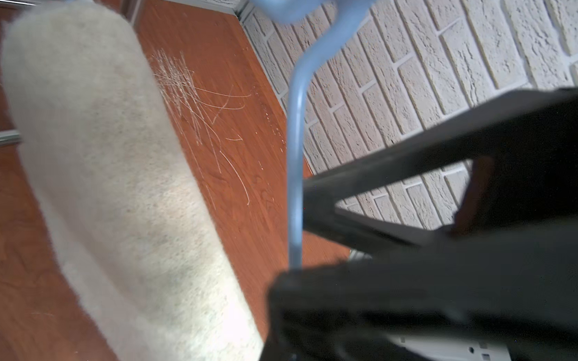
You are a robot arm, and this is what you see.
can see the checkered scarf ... False.
